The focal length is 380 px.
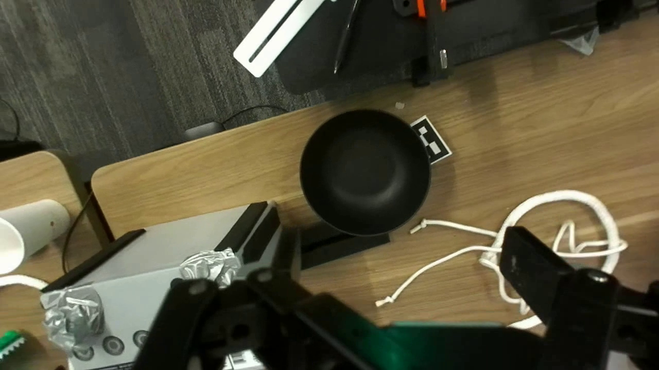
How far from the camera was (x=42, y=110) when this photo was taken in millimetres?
1331

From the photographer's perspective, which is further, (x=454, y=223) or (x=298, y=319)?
(x=454, y=223)

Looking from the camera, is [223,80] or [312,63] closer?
[312,63]

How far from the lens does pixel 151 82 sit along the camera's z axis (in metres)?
1.282

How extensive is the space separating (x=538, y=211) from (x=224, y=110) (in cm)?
103.1

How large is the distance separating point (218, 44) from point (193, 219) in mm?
838

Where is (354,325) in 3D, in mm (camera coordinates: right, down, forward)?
(5, 32, 87)

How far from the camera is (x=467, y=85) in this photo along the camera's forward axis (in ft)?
1.744

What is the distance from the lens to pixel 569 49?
20.13 inches

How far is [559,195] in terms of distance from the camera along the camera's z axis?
552 mm

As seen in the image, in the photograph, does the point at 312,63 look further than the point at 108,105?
No

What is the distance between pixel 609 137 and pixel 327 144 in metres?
0.401

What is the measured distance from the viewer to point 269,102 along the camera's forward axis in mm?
1241

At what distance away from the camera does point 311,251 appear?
59.8cm

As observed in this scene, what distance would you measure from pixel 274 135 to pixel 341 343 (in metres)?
0.509

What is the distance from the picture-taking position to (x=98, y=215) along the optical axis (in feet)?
2.096

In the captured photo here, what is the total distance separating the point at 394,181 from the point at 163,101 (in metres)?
1.035

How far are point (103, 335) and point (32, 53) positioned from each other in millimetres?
1295

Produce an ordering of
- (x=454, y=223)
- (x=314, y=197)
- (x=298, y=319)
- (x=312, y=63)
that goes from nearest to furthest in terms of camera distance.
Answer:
(x=298, y=319)
(x=312, y=63)
(x=314, y=197)
(x=454, y=223)

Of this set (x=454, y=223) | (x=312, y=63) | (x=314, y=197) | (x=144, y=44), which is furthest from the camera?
(x=144, y=44)

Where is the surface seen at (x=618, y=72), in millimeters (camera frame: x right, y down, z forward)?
(391, -156, 514)

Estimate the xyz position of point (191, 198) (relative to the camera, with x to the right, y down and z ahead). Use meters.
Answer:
(-0.222, 0.018, 0.602)

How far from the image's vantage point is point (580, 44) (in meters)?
0.503
